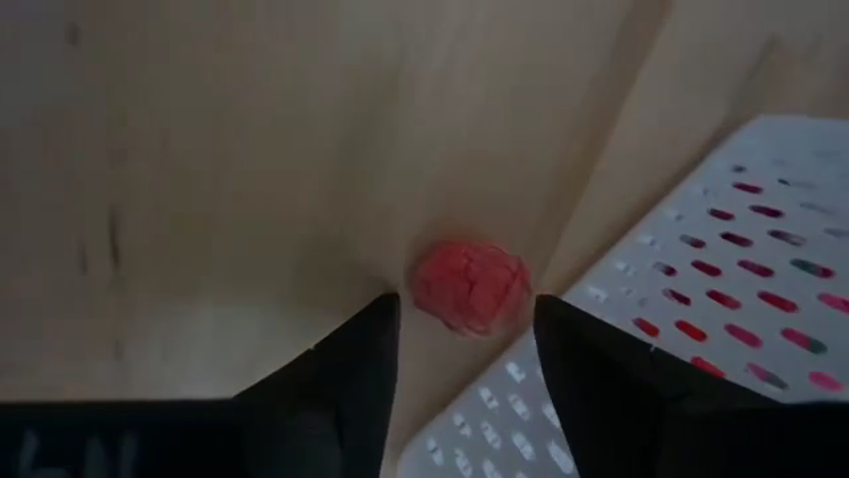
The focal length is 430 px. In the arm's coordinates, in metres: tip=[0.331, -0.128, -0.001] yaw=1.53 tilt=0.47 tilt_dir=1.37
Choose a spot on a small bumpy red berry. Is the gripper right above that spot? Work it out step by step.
Small bumpy red berry: pixel (470, 286)
Going straight down, the gripper lands at: (466, 317)
Gap right in the picture ≈ -0.001 m
Gap up in the picture ≈ 0.012 m
Picture right, in the arm's axes = (cos(yaw), sin(yaw)) = (cos(1.53), sin(1.53)) = (0.041, 0.999)
Picture up, in the arm's axes = (-sin(yaw), cos(yaw)) = (-0.999, 0.041)
Move = gap right * picture right + gap up * picture up = -0.001 * (0.041, 0.999) + 0.012 * (-0.999, 0.041) = (-0.012, -0.001) m
Target = tip + move = (0.331, -0.128) + (-0.012, -0.001) = (0.319, -0.129) m
Length of the move = sqrt((-0.012)^2 + (-0.001)^2) = 0.012 m
Lined up (within 0.02 m)? 0.012 < 0.02, so yes
